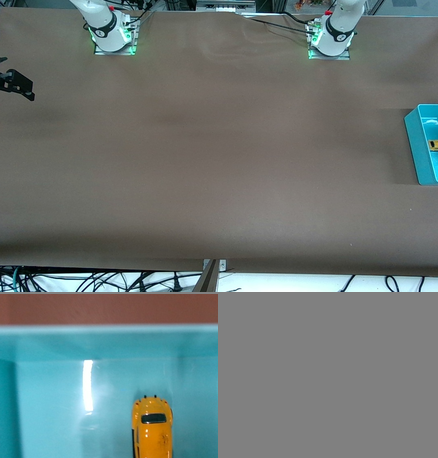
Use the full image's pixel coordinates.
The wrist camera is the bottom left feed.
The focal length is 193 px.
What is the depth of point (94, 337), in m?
0.147
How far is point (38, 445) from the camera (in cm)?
22.7
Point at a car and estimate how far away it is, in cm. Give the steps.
Location: (152, 443)
Endpoints: (133, 443), (172, 441)
Size in the image = √((172 − 133)² + (443 − 441)²) = 39 px
Physical size ≈ 4.1 cm
Depth = focal length × physical size ÷ size in the image = 193 × 4.1 ÷ 39 = 20.3 cm
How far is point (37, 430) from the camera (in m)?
0.226
